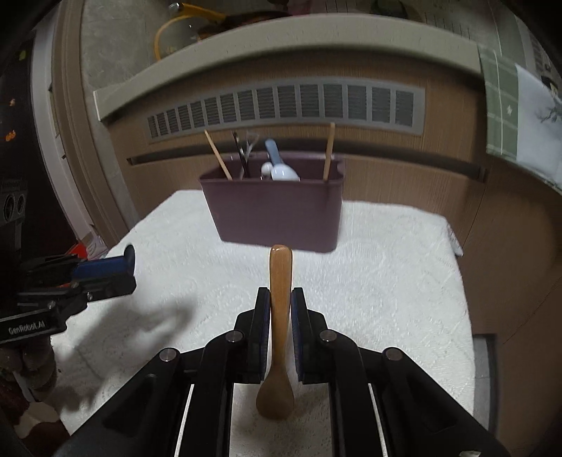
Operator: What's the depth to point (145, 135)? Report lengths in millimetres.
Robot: 431 millimetres
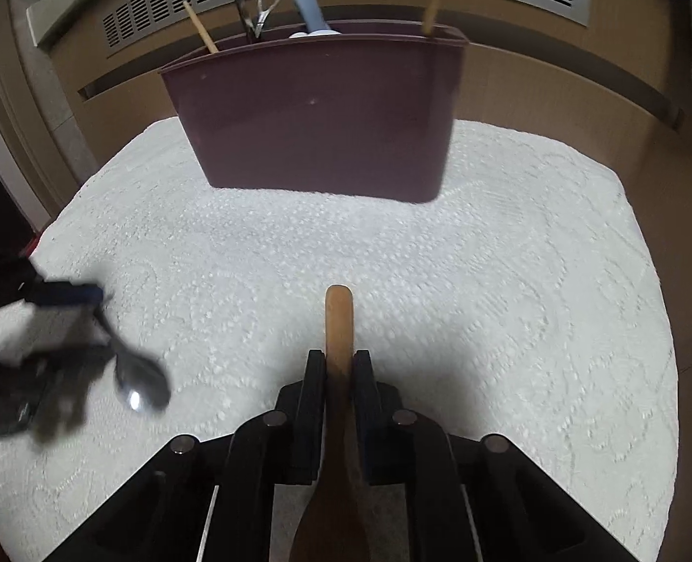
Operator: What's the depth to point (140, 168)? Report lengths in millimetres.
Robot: 256 millimetres
